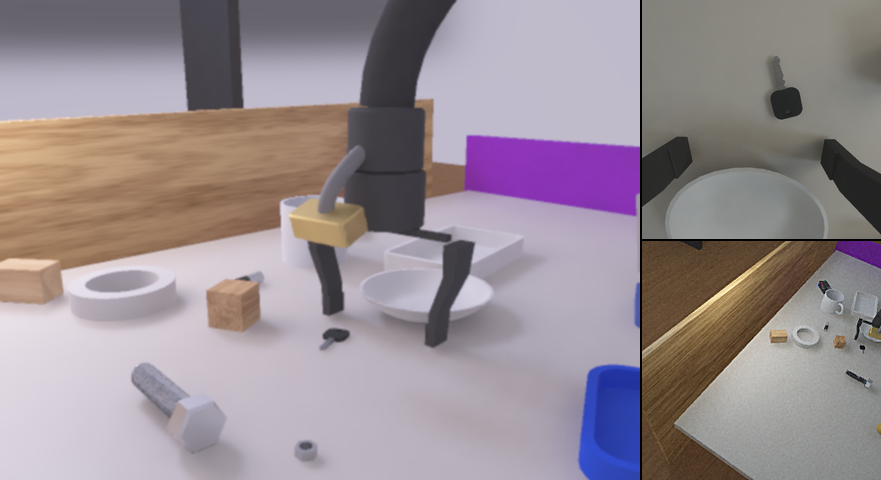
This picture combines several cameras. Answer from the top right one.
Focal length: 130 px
Prompt: Using depth, how far is the bowl at pixel (745, 208) from the key at pixel (784, 96)? Roughly is fine. Reply in plain English.
Response: Best guess: 112 millimetres.

Prompt: Work out how far the key at pixel (784, 96) is from the camera's viewpoint. Roughly is fine. Reply in plain English.
Response: The depth is 94 millimetres.

Prompt: What's the distance from my viewpoint to point (652, 21)? Roughly is fine. Reply in plain English.
Response: It's about 90 millimetres away.

